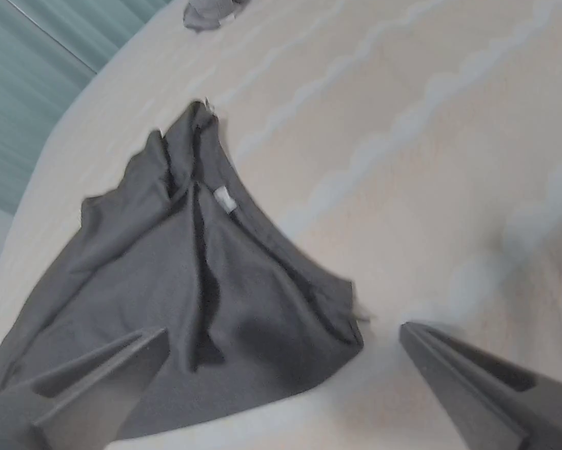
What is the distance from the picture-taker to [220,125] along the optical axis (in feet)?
0.68

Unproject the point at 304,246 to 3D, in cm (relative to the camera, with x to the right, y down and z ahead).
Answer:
(1.1, 1.1, 13.0)

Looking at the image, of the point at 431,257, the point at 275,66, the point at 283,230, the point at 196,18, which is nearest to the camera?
the point at 431,257

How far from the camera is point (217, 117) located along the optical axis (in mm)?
203

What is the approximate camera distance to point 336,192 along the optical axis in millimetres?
131

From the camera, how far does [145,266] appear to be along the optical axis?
0.545 feet

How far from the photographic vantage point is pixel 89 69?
3.972 feet

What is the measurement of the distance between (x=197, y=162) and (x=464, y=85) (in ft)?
0.60

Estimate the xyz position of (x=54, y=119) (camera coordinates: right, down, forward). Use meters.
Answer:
(-1.529, -0.674, 1.353)

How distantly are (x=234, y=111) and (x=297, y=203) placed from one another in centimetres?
11.5

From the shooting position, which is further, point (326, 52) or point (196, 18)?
point (196, 18)

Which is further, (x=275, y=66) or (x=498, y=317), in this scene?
(x=275, y=66)

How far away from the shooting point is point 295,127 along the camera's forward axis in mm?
164

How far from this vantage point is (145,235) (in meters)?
0.18

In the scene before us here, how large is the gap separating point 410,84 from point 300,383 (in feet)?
0.53

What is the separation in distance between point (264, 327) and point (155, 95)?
354 millimetres

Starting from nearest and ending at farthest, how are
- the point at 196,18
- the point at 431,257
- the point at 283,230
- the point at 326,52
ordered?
the point at 431,257 < the point at 283,230 < the point at 326,52 < the point at 196,18

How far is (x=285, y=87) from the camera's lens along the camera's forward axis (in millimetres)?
186

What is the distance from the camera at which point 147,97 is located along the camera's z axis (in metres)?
0.34

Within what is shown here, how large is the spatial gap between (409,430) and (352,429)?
2.2 centimetres

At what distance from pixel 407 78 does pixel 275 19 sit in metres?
0.20

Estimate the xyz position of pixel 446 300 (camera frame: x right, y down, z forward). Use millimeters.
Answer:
(62, 29, 89)

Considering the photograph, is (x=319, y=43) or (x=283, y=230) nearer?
(x=283, y=230)
